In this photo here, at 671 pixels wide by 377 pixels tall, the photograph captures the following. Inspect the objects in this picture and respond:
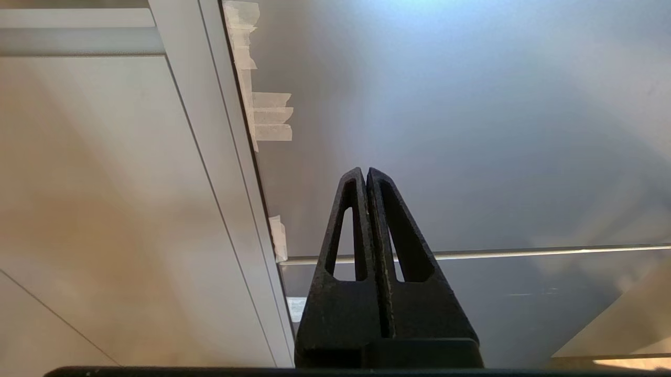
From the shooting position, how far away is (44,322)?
682mm

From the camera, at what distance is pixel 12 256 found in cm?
55.4
